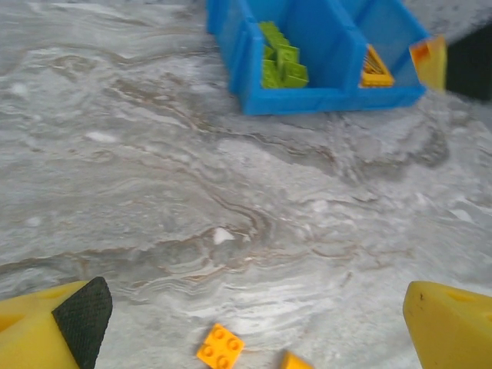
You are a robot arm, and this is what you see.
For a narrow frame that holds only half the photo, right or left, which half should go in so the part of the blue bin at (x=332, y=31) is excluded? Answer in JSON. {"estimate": "left"}
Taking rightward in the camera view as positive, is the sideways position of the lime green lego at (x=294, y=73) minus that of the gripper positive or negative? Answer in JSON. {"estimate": "positive"}
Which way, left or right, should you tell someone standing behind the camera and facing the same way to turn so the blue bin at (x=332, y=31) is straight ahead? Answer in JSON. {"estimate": "right"}
